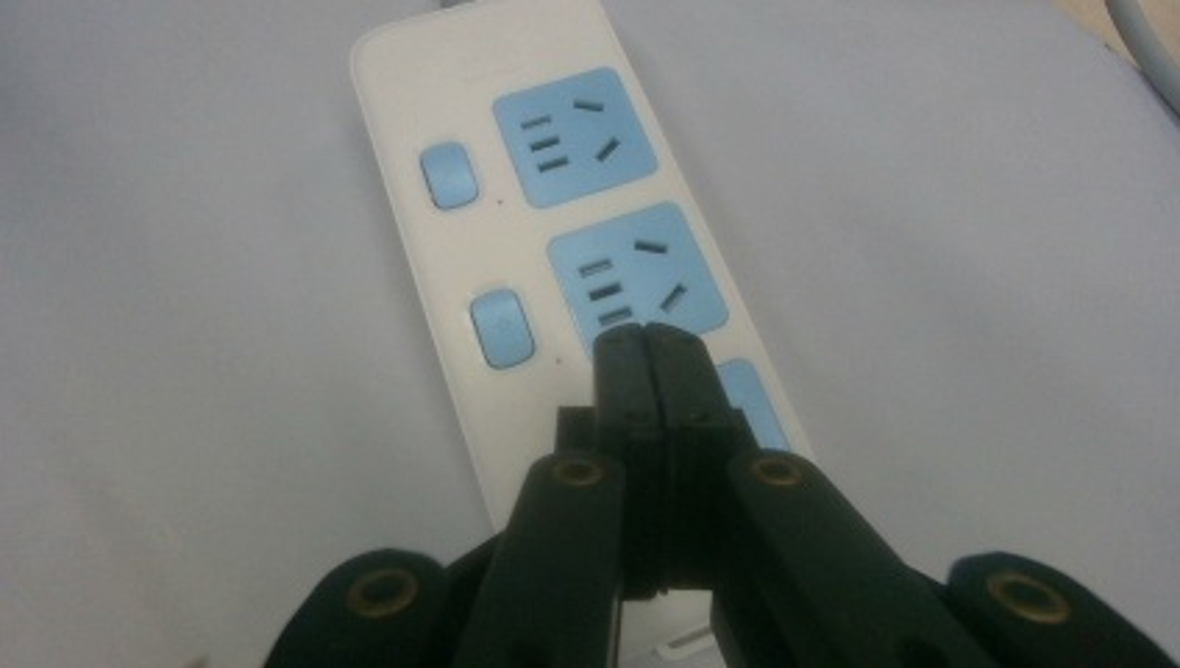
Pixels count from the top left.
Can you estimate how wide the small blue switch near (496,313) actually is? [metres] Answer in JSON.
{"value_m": 0.010}
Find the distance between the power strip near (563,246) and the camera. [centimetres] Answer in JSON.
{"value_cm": 14.4}
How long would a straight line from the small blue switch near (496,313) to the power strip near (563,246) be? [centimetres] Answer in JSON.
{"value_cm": 2.3}
